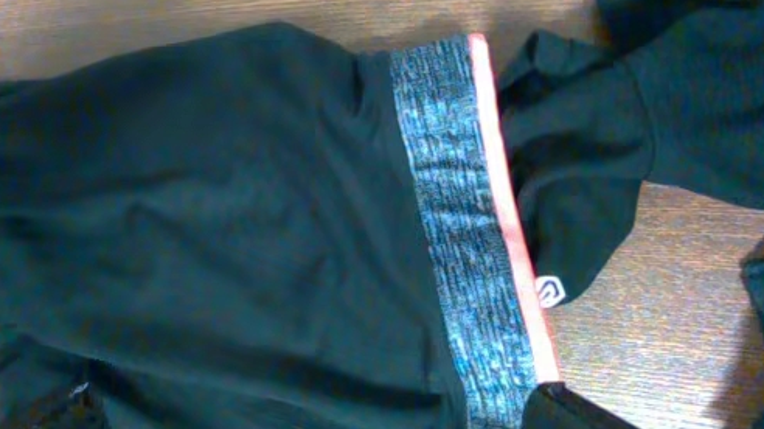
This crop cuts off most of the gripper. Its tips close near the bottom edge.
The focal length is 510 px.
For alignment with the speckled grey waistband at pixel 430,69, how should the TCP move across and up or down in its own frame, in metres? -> 0.054 m to the right and 0.040 m up.
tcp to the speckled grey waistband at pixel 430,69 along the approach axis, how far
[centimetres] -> 16.9 cm.
